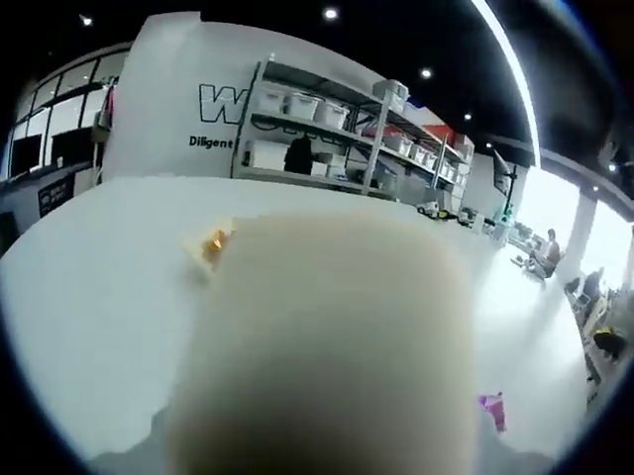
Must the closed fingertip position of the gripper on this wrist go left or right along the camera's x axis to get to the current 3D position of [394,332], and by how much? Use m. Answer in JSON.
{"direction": "right", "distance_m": 0.074}

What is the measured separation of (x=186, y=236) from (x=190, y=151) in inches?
86.87

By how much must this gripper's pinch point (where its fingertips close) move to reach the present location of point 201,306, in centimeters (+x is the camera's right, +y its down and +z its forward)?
(-10.4, 1.0, 3.2)

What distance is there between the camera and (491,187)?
378.5cm

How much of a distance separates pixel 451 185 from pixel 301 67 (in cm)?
384.4

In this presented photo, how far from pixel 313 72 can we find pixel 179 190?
182.9 cm

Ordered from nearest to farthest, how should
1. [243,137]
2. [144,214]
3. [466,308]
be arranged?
1. [466,308]
2. [144,214]
3. [243,137]

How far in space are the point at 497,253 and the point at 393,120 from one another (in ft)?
8.640

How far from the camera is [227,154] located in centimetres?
206.8

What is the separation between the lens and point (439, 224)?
0.882 m

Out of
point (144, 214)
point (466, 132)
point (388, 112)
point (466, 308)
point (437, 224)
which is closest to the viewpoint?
point (466, 308)

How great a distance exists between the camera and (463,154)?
354.5cm

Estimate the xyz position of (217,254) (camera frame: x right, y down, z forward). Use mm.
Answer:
(-119, 20, 219)

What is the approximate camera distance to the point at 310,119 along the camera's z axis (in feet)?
5.735

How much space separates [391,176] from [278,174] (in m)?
1.586

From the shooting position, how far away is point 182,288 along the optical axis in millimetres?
168

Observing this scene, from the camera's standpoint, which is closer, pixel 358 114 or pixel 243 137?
pixel 243 137

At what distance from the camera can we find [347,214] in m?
0.592

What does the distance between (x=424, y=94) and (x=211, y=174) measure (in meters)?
3.780

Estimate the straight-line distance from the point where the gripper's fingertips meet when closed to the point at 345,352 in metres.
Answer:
0.054

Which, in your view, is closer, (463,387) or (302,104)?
(463,387)

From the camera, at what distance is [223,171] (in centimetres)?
212.9

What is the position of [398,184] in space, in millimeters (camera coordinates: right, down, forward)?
(1062, -729, 2686)

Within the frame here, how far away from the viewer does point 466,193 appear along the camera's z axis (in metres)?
4.402

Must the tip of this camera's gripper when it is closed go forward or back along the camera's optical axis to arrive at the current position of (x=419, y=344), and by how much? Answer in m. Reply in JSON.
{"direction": "forward", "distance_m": 0.043}

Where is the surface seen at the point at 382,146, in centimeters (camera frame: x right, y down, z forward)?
(74.8, -110.6, 231.3)
